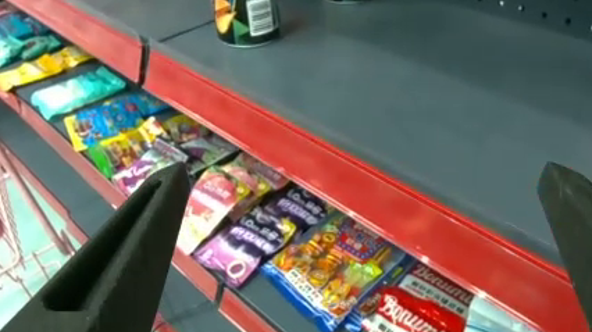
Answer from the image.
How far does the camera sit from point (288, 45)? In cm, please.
About 45 centimeters.
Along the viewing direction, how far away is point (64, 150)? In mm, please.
About 1048 millimeters.
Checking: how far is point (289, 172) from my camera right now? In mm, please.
About 345 millimeters.
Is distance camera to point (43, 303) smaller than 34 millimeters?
No.
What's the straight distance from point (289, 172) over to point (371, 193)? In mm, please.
About 72 millimeters.
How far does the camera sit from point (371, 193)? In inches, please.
About 12 inches.
